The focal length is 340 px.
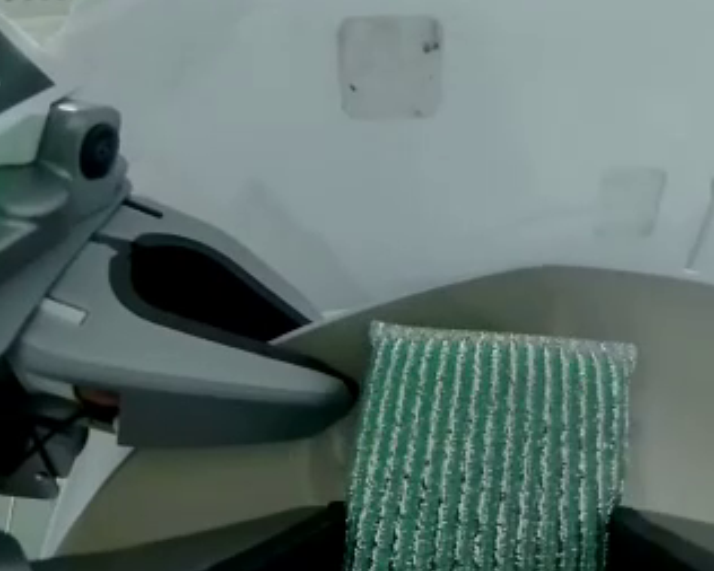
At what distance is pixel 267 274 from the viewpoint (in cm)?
15.0

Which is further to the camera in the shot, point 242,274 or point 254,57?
point 254,57

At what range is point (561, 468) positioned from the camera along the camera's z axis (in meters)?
0.06

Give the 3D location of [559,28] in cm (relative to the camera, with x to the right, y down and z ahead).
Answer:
(10.2, -15.6, 15.5)

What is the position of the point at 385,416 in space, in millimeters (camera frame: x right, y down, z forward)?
(7, 36, 90)

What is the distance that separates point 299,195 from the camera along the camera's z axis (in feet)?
0.75

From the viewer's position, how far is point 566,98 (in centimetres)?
17.2

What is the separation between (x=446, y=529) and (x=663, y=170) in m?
0.26

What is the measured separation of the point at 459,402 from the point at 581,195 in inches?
7.62

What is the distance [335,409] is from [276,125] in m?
0.17

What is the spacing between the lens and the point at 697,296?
0.07m

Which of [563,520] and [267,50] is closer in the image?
[563,520]

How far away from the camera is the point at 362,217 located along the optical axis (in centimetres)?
23.1

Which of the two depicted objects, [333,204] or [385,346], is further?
[333,204]

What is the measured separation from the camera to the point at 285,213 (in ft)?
0.78

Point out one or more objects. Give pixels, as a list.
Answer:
- green mesh scrubber (482, 520)

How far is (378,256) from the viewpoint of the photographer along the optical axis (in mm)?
245
